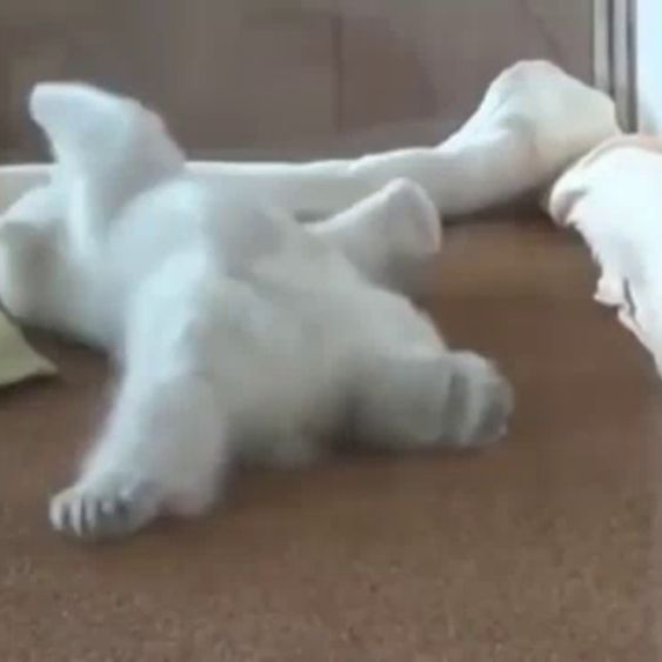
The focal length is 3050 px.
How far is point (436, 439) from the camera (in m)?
2.622
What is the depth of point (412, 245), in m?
3.012
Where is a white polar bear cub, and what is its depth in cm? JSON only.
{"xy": [223, 319], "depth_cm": 264.4}
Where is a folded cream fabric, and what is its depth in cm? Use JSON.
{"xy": [450, 169], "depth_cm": 330.9}
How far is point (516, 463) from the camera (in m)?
2.602
